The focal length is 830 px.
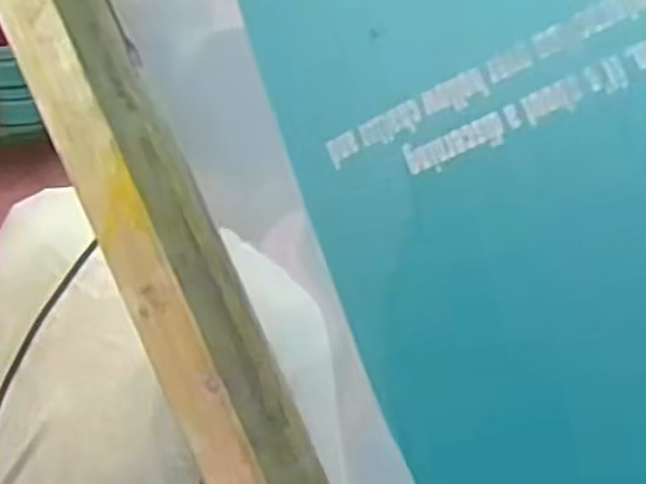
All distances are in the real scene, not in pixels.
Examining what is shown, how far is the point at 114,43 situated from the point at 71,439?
51.0 cm

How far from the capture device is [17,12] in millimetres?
307

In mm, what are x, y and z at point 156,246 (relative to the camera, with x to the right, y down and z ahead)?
(-61, 2, 302)

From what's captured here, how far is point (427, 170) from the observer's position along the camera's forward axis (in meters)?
0.289

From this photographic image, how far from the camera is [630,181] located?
0.871 ft

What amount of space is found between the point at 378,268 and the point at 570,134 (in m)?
0.080

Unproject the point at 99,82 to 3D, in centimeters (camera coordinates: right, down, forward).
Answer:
(-8.3, -5.9, 30.6)

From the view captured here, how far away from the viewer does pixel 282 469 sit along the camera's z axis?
1.026ft

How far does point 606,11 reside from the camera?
0.257 metres

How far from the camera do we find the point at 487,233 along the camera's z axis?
0.285m

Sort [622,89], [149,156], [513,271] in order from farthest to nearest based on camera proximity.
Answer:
[149,156]
[513,271]
[622,89]

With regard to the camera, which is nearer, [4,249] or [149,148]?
[149,148]

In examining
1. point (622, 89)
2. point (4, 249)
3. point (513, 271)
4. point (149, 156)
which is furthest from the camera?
point (4, 249)

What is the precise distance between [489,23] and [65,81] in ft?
0.500

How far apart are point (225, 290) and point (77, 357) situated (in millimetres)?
473

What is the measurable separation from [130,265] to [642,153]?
0.583 ft

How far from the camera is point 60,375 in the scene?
2.451 feet

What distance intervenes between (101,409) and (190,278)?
1.558 ft

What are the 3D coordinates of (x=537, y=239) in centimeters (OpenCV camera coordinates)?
(6.9, 0.0, 28.0)

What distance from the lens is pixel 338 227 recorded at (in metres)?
0.309

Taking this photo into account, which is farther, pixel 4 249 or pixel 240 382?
pixel 4 249

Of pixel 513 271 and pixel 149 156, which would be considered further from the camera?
pixel 149 156

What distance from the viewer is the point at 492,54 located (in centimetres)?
27.4
